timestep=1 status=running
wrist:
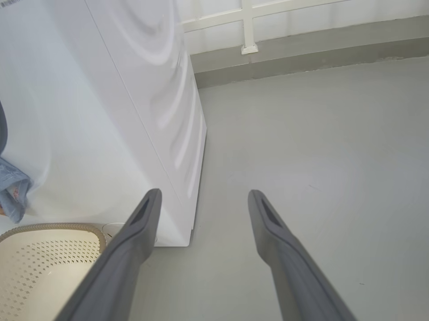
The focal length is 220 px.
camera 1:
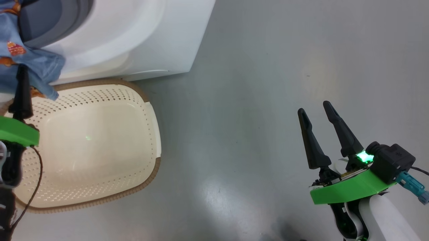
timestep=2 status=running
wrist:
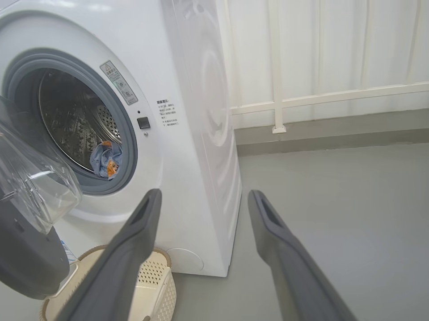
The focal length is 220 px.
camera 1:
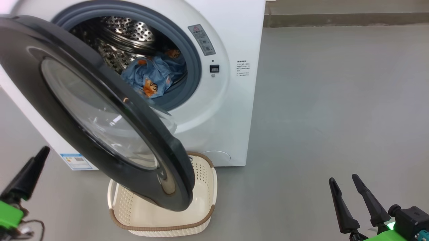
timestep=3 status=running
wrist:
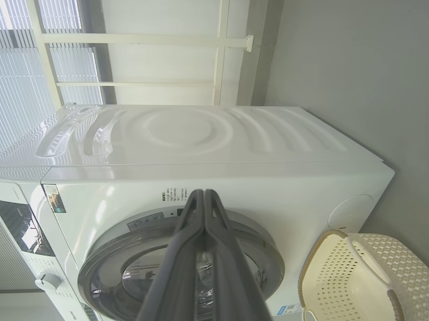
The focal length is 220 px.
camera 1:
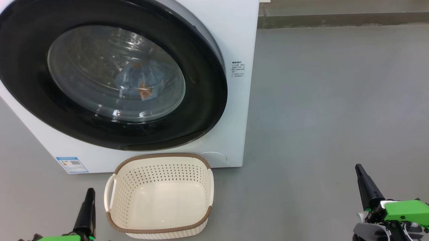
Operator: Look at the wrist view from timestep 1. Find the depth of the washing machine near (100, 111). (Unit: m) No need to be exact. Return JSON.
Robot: {"value_m": 0.23}
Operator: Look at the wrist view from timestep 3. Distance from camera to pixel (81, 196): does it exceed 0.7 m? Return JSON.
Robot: {"value": false}
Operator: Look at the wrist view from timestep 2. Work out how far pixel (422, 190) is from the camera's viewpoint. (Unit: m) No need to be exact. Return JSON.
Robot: {"value_m": 0.80}
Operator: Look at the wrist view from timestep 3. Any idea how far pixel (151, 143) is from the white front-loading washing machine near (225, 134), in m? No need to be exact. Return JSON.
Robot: {"value_m": 0.19}
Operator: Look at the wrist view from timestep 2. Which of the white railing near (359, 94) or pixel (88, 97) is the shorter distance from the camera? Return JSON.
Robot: {"value": "pixel (88, 97)"}
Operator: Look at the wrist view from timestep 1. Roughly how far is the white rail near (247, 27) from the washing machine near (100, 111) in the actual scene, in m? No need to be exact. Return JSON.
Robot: {"value_m": 0.99}
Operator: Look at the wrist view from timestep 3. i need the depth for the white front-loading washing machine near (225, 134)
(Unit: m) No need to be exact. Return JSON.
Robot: {"value_m": 0.58}
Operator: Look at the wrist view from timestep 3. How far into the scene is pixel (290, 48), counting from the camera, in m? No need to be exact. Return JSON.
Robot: {"value_m": 0.97}
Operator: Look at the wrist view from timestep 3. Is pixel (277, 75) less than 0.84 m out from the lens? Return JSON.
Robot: {"value": false}
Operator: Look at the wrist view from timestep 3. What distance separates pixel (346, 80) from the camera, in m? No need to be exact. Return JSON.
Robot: {"value_m": 0.66}
